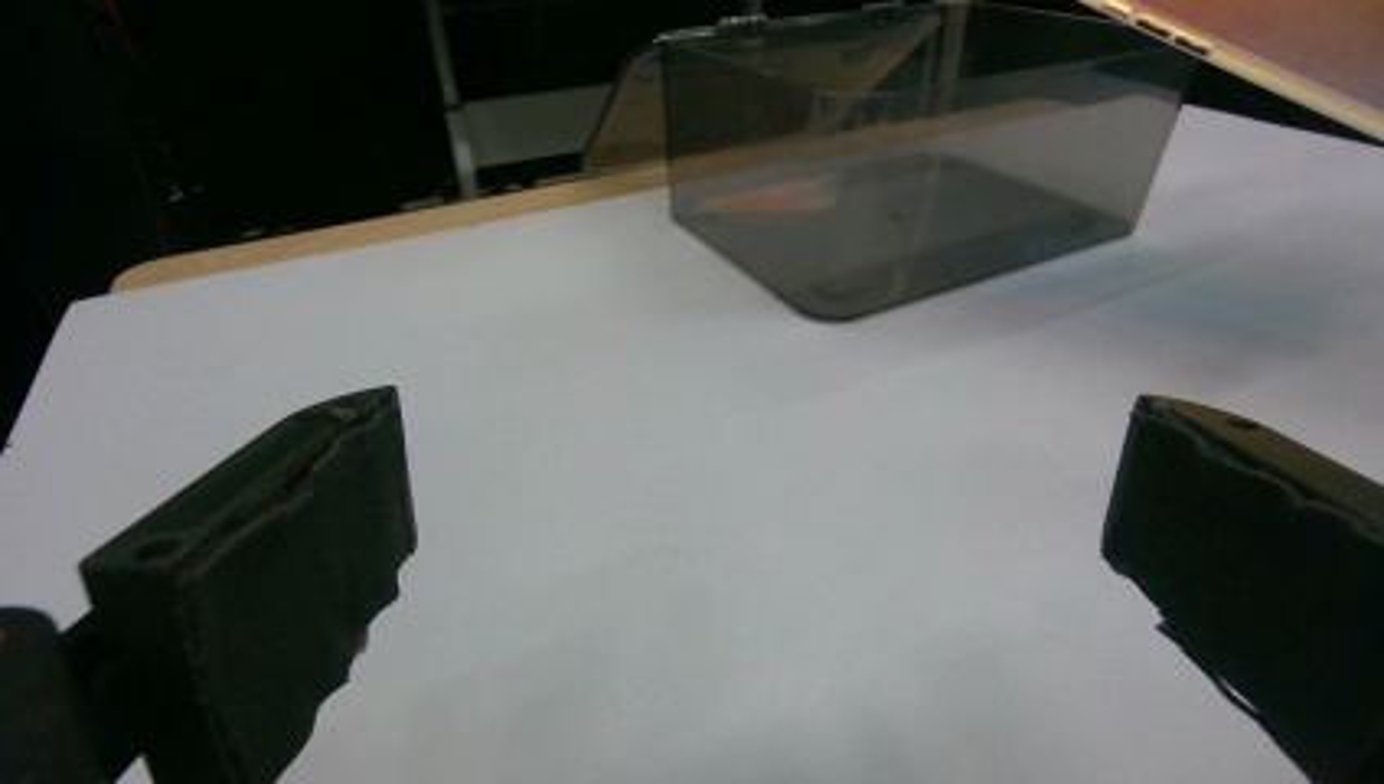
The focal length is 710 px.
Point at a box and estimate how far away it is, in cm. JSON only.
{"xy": [915, 161], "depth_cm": 28.8}
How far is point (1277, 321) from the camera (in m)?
0.32
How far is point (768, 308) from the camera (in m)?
0.33
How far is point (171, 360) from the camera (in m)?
0.31
